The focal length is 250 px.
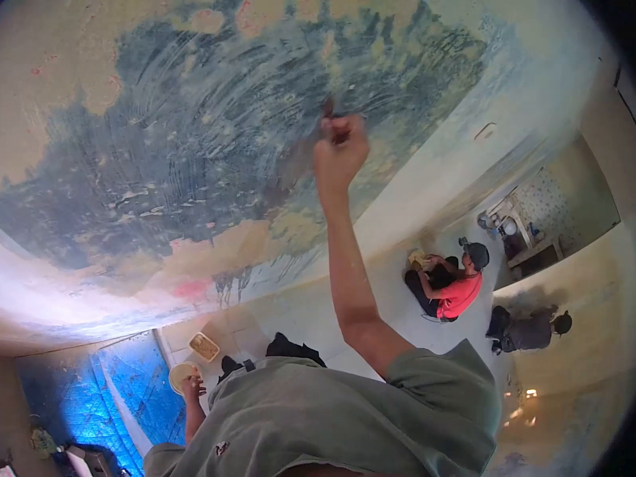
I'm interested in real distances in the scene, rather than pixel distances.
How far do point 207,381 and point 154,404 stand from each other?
0.433m

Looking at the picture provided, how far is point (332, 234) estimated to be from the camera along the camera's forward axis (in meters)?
0.372

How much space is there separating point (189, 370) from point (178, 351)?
0.784 feet

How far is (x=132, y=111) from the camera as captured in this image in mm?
171

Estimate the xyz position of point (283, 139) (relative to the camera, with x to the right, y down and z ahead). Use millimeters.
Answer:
(-48, -145, 335)

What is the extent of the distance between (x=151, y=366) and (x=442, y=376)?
1.488 meters

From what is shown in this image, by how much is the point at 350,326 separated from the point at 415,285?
161.1 cm

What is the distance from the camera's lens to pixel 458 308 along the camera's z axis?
5.182 feet

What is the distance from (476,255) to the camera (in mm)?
1474

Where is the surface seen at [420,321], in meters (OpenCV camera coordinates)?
(0.865, 0.675, 1.830)

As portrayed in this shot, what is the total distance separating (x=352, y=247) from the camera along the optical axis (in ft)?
1.212

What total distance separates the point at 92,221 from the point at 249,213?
31.1 cm

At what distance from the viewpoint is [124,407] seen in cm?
83.5

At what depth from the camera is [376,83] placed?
291 mm

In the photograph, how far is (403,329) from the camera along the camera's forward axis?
1881 mm

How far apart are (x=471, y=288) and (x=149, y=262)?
1.878 meters

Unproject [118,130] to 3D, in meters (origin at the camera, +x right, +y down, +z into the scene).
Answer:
(-0.210, -0.121, 0.179)

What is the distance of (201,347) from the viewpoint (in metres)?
1.192
